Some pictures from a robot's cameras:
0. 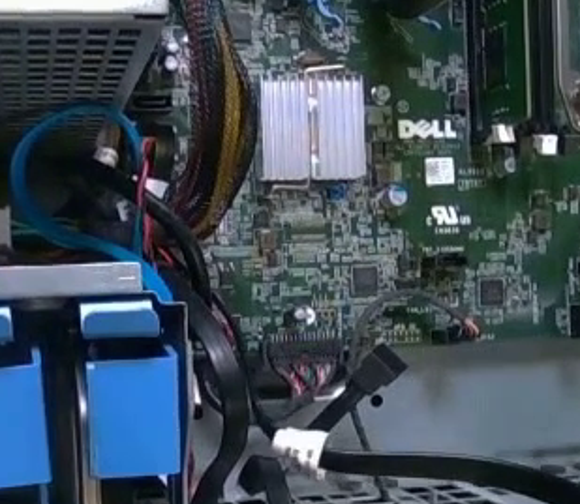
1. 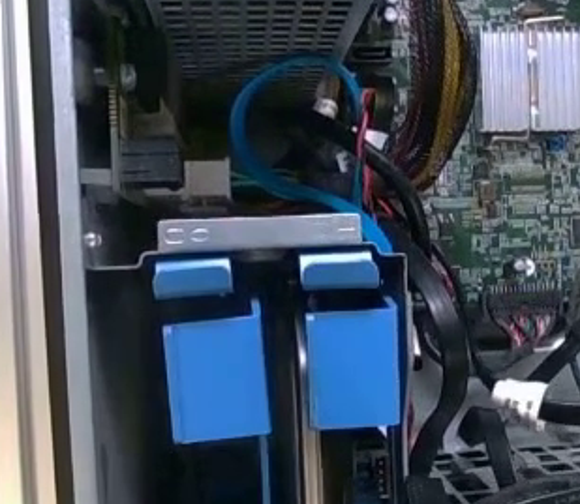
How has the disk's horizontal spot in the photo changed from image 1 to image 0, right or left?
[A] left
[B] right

[A] left

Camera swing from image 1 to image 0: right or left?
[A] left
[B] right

[B] right

